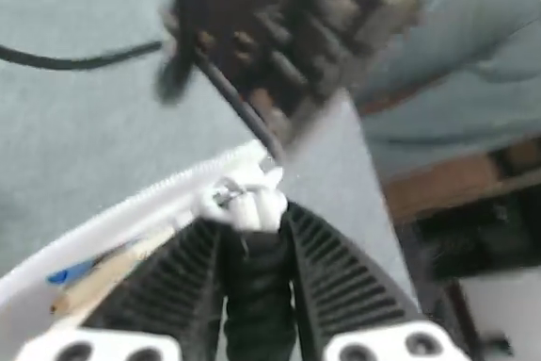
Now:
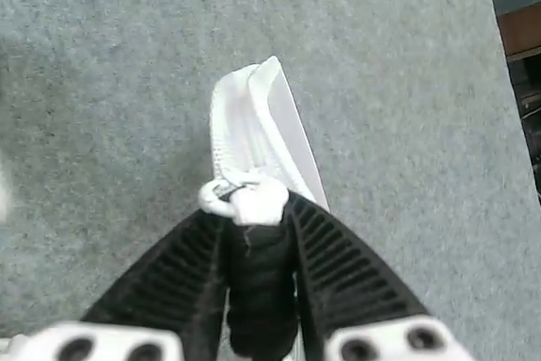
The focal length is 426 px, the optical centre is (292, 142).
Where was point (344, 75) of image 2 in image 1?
hidden
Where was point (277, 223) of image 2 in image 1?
moved
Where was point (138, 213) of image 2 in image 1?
hidden
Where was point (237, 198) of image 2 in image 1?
moved
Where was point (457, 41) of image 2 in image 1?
[350, 199]
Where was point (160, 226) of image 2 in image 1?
hidden
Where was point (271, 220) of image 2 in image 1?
moved
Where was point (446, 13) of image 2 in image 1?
[340, 178]
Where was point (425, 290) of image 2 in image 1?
out of view
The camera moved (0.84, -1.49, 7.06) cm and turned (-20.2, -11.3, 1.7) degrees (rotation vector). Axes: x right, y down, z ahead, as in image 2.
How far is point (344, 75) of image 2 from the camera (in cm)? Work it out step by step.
Match in image 1: hidden, so can't triangulate
Depth ~ 39.1 cm
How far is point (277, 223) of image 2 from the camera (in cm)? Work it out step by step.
Match in image 1: it moved, so can't triangulate
Depth ~ 11.3 cm
